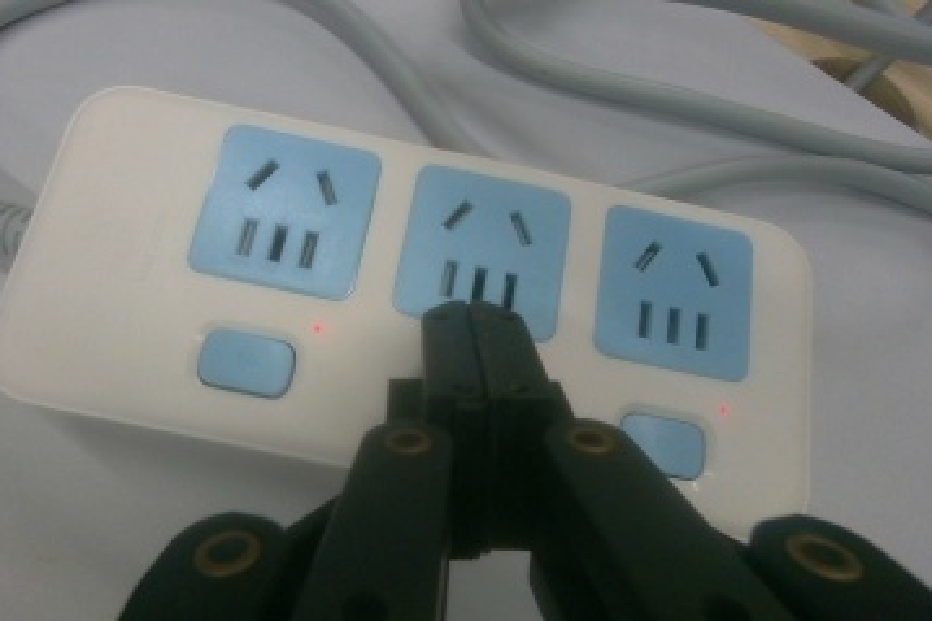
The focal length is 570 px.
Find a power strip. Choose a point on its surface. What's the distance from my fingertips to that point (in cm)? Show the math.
Where the fingertips would meet: pixel (461, 344), depth ~ 11.2 cm
Power strip: pixel (250, 240), depth ~ 11.5 cm
Ahead = object depth - fingertip depth = 11.5 - 11.2 = 0.3 cm
Right of the fingertips ~ -4.3 cm
Down from the fingertips ~ -2.1 cm
Straight-line distance = sqrt(ahead**2 + right**2 + down**2) = sqrt(0.3**2 + (-4.3)**2 + (-2.1)**2) = 4.8 cm
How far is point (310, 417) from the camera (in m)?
0.108
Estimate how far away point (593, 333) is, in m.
0.117
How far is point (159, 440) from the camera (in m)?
0.132
